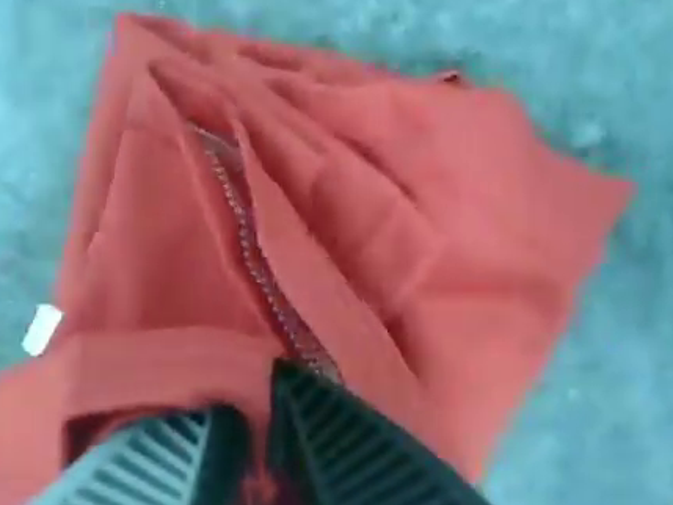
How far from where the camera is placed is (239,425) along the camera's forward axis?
4.79 inches

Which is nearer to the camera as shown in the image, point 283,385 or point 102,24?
point 283,385

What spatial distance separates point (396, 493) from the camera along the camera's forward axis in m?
0.096

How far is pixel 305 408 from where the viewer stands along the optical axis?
117 mm

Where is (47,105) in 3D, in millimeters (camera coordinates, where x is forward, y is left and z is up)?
(182, 75, 38)

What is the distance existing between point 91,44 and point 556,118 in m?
0.119

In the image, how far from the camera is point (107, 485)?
0.304 ft

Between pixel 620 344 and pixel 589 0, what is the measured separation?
9.2cm

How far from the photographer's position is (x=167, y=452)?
0.102 metres

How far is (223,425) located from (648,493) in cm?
15.7

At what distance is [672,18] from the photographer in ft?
0.577

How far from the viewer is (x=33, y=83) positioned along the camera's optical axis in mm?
180

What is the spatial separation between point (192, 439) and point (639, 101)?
0.458 ft

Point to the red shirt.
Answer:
[328, 218]

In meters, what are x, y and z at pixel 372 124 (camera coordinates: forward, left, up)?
(0.161, -0.008, 0.029)

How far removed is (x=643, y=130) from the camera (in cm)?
18.5

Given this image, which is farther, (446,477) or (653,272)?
(653,272)
